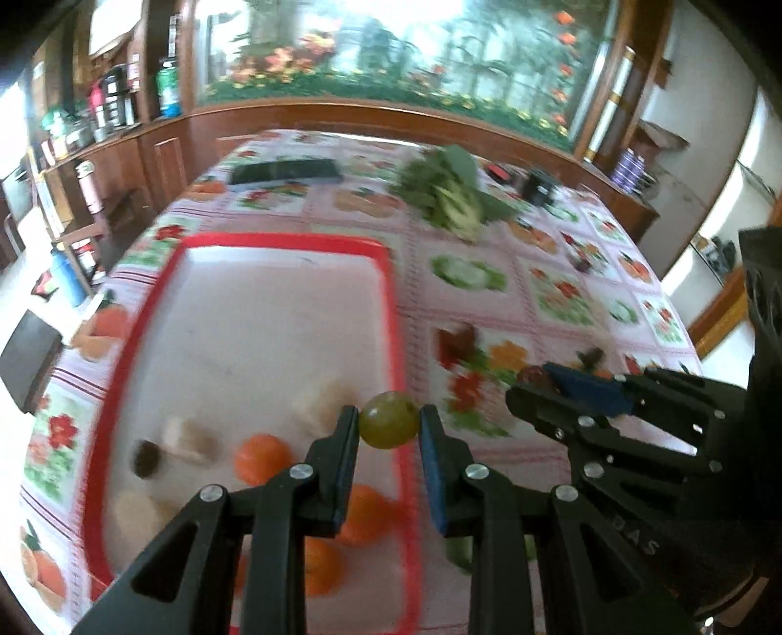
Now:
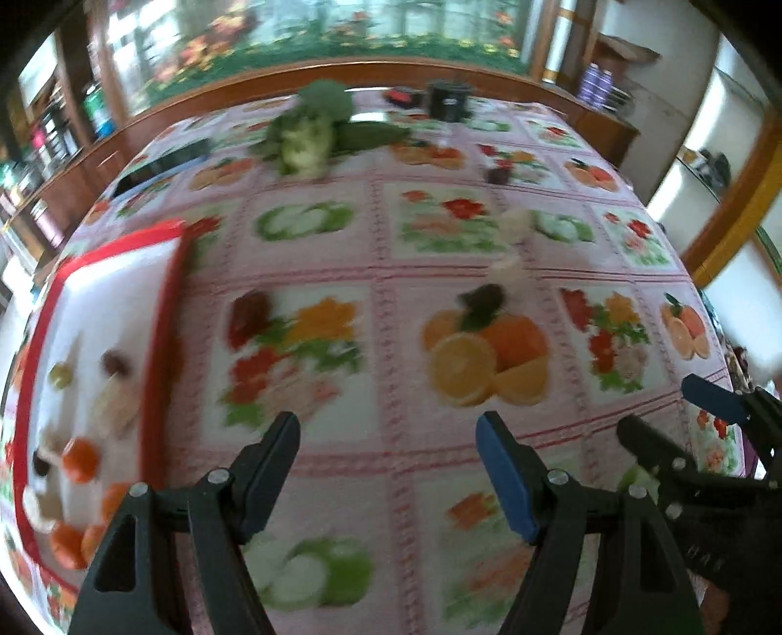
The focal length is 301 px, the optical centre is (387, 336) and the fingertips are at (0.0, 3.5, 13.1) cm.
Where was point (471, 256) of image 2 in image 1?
[579, 327]
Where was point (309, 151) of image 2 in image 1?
[468, 215]
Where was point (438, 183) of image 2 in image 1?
[547, 265]
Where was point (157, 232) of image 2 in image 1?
[351, 244]
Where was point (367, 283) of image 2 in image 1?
[527, 335]
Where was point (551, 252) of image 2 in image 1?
[616, 328]
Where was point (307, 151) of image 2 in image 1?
[467, 215]
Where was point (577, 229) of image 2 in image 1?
[629, 313]
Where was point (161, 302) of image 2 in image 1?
[385, 315]
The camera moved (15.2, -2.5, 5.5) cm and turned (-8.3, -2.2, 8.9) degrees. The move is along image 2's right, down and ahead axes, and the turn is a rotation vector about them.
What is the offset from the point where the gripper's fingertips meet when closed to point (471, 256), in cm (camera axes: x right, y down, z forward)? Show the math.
Match in image 1: (579, 327)
Lens distortion: too large to triangulate
Depth by eye ≈ 21.6 cm
Right of the camera ≈ 6.4 cm
Down from the camera ≈ -6.0 cm
Offset = (right, down, depth) - fingertips = (6.4, -6.0, 21.6) - (0.0, 3.5, 13.1) = (6.4, -9.5, 8.5) cm
Would closing now pinch that exact spot? no
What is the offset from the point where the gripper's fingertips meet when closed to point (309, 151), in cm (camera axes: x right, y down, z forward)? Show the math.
Match in image 1: (468, 215)
Lens distortion: too large to triangulate
Depth by eye ≈ 23.5 cm
Right of the camera ≈ -7.3 cm
Down from the camera ≈ -17.3 cm
Offset = (right, down, depth) - fingertips = (-7.3, -17.3, 23.5) - (0.0, 3.5, 13.1) = (-7.3, -20.8, 10.4) cm
Would closing now pinch that exact spot? no
